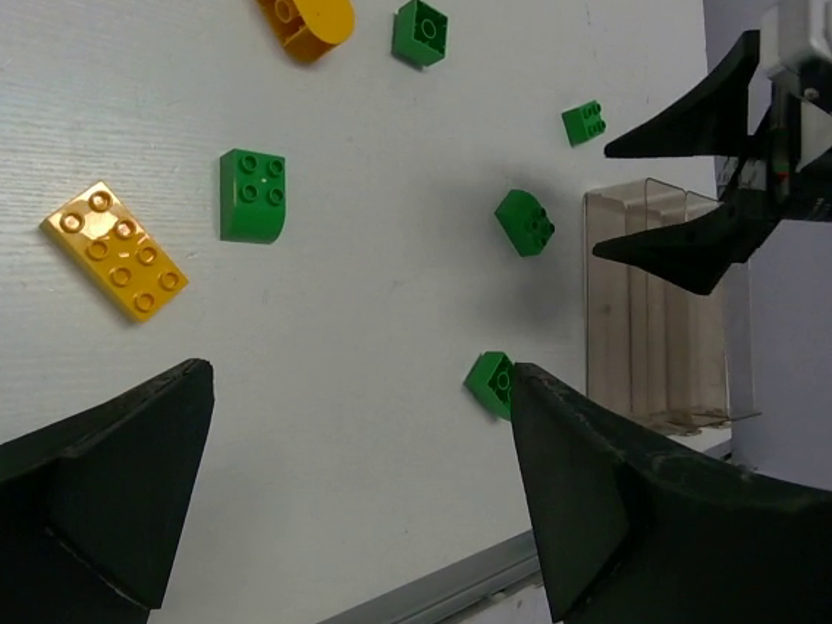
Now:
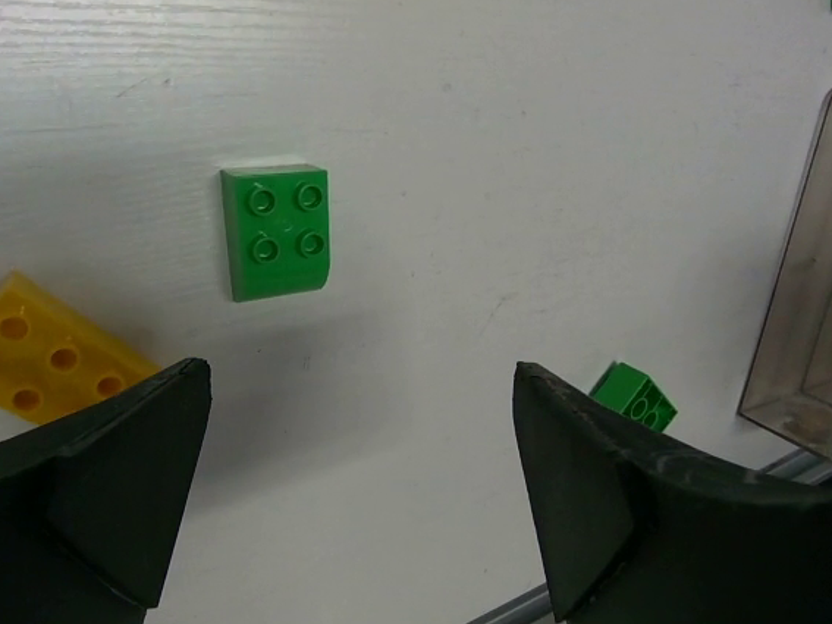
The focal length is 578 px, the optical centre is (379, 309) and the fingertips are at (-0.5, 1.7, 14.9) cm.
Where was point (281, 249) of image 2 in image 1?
[258, 195]
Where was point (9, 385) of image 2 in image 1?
[108, 262]
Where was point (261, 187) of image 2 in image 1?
[249, 154]
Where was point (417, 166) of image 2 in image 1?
[335, 180]
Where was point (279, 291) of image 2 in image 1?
[254, 226]
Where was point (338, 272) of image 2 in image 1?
[288, 236]
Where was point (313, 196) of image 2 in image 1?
[277, 167]
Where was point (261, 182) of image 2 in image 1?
[248, 154]
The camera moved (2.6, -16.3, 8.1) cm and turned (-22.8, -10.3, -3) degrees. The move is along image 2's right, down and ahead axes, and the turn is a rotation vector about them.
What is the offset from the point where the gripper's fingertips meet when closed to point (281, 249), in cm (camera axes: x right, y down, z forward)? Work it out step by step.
Match in image 1: (258, 195)
Lens distortion: small
With the camera's turn undone = (258, 195) rotated by (22.8, 10.3, 3) degrees = (367, -79)
Disparity in y = -79 - 249 = -328 px
Pixels from centre = -79 - 309 = -388 px
Depth = (focal length × move down - pixels from centre × move ahead) / disparity = (578 × (-16.3) - (-388) × 8.1) / (-328) = (-9421.4 - (-3142.8)) / (-328) = -6278.6 / (-328) = 19.1 cm
Right of the camera = (x - centre x) × depth / focal length = (281 - 379) × 19.1 / 578 = -3.2 cm
Down from the camera = (y - centre y) × depth / focal length = (249 - 309) × 19.1 / 578 = -2.0 cm
From the fingertips = (right, down, depth) - fingertips = (-3.2, -2.0, 19.1) - (-0.5, 1.7, 14.9) = (-2.7, -3.7, 4.2) cm
Between the fingers? no
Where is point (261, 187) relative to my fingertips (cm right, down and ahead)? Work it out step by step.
Match in image 1: (249, 154)
Lens distortion: small
With the camera's turn undone = (249, 154) rotated by (22.8, 10.3, 3) degrees = (357, -137)
Disparity in y = -137 - 187 = -324 px
Pixels from centre = -137 - 309 = -446 px
Depth = (focal length × move down - pixels from centre × move ahead) / disparity = (578 × (-16.3) - (-446) × 8.1) / (-324) = (-9421.4 - (-3612.6)) / (-324) = -5808.8 / (-324) = 17.9 cm
Right of the camera = (x - centre x) × depth / focal length = (261 - 379) × 17.9 / 578 = -3.7 cm
Down from the camera = (y - centre y) × depth / focal length = (187 - 309) × 17.9 / 578 = -3.8 cm
From the fingertips = (right, down, depth) - fingertips = (-3.7, -3.8, 17.9) - (-0.5, 1.7, 14.9) = (-3.2, -5.5, 3.0) cm
Between the fingers? no
